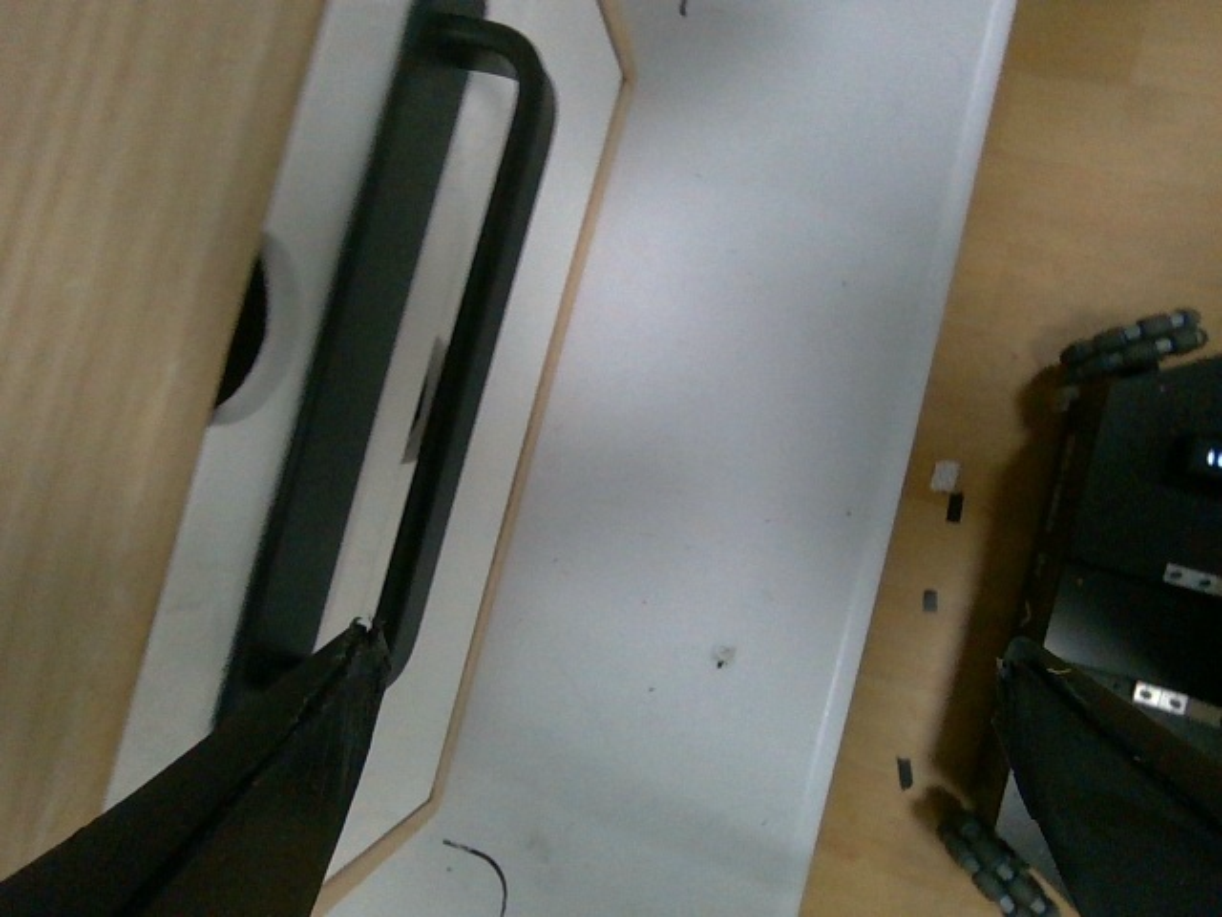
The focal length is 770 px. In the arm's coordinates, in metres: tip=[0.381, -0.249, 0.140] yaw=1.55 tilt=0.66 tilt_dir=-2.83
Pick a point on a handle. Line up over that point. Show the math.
Handle: pixel (482, 46)
Spot straight below the gripper: (753, 573)
Error right in the image ≈ -0.057 m
Error up in the image ≈ 0.127 m
Image right, in the arm's axes = (cos(yaw), sin(yaw)) = (cos(1.55), sin(1.55)) = (0.021, 1.000)
Image up, in the arm's axes = (-sin(yaw), cos(yaw)) = (-1.000, 0.021)
Move = error right × image right + error up × image up = -0.057 × (0.021, 1.000) + 0.127 × (-1.000, 0.021) = (-0.128, -0.054) m
Target = tip + move = (0.381, -0.249) + (-0.128, -0.054) = (0.253, -0.303) m
Length of the move = √((-0.128)² + (-0.054)²) = 0.139 m
Lined up already (within 0.02 m)? 0.139 ≥ 0.02, so no
